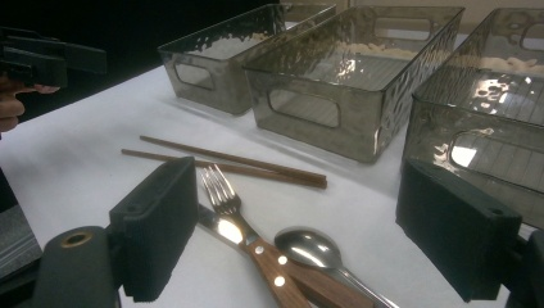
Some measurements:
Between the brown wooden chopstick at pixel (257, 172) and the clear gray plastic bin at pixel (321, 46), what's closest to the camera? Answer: the brown wooden chopstick
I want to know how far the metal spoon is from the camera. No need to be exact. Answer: around 20 cm
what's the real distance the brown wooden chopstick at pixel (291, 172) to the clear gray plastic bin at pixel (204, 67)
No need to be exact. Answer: around 19 cm
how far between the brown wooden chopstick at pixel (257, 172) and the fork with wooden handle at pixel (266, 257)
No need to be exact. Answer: around 10 cm
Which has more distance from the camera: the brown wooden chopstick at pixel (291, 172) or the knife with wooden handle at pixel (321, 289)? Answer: the brown wooden chopstick
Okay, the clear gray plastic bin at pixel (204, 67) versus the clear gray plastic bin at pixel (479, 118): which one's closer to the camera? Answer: the clear gray plastic bin at pixel (479, 118)
